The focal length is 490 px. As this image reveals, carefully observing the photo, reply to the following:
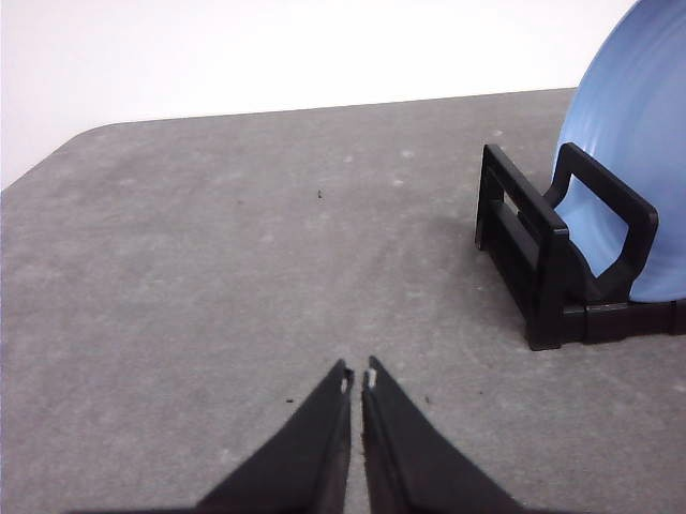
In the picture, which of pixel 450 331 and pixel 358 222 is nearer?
pixel 450 331

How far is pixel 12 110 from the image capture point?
2.289ft

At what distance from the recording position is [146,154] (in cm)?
59.5

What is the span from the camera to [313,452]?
82mm

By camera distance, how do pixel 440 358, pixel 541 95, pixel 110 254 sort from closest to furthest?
pixel 440 358, pixel 110 254, pixel 541 95

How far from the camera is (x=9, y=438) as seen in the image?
25.2 cm

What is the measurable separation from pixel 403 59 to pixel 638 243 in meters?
0.496

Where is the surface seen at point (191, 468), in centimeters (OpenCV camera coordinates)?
(-7.8, 10.0, 23.1)

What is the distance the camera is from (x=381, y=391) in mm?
106

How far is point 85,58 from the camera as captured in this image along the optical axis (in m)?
0.665

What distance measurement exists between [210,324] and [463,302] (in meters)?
0.166

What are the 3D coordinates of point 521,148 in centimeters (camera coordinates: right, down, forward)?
(17.7, -11.6, 52.5)

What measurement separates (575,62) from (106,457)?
0.712 m

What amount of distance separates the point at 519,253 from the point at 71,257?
1.143 feet

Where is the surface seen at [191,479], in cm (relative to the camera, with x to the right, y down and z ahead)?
(-7.6, 10.3, 22.6)

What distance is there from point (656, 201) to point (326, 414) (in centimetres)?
28.9

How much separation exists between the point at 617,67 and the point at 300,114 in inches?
17.39

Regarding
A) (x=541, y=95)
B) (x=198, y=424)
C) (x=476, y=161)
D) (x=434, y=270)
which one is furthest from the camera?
(x=541, y=95)

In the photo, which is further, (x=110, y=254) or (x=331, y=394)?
(x=110, y=254)

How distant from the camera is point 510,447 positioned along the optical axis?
0.753 feet

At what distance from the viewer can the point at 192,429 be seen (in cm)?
25.0

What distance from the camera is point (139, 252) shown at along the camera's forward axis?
402mm

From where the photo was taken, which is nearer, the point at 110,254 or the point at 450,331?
the point at 450,331
